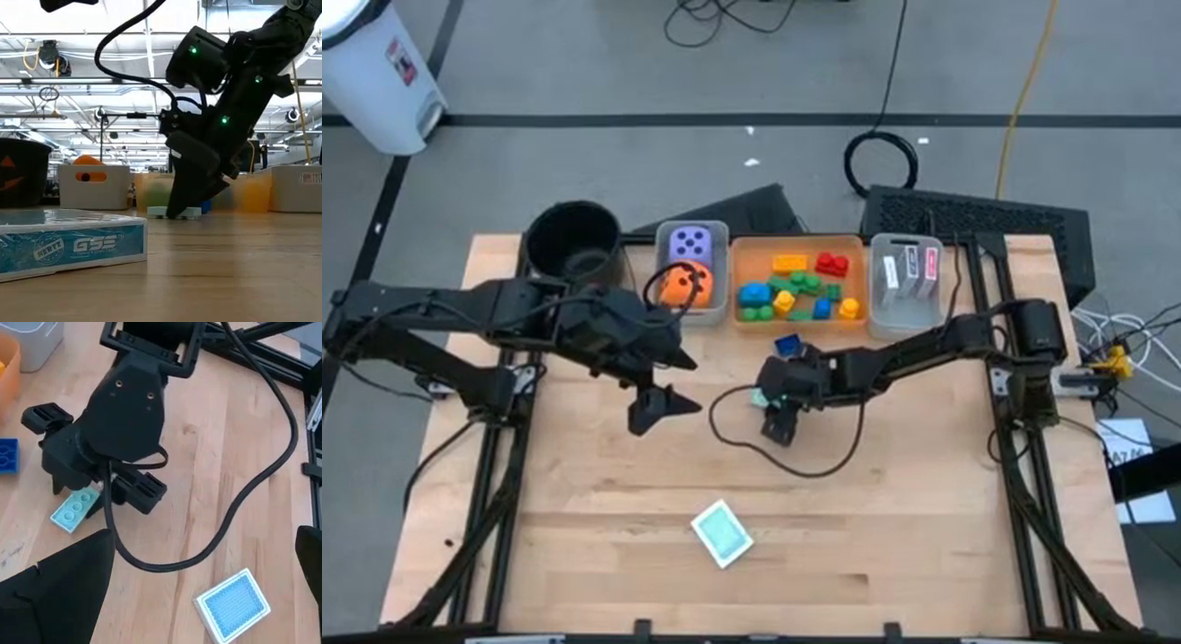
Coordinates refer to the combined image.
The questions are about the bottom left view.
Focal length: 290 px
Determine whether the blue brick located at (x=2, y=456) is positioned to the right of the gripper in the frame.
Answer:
No
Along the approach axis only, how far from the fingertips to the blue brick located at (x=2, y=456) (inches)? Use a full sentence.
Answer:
Moving straight along its axis, the tool tip reaches the level of the blue brick located at (x=2, y=456) after 9.9 inches.
